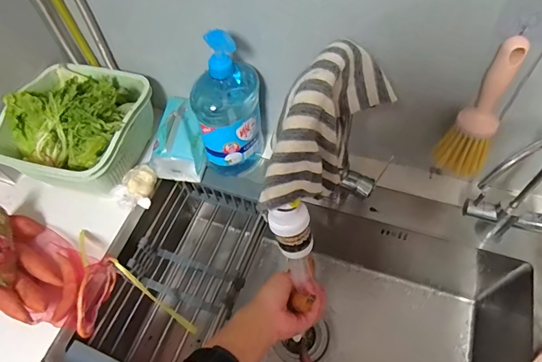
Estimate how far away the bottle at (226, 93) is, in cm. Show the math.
Endpoints: (222, 29), (229, 175)
Real size ≈ 23.9 cm
Size in the image = √((229 - 222)² + (175 - 29)²) = 146 px
Focal length ≈ 390 px
Distance from the camera = focal length · real size / size in the image = 390 · 23.9 / 146 = 63.8 cm
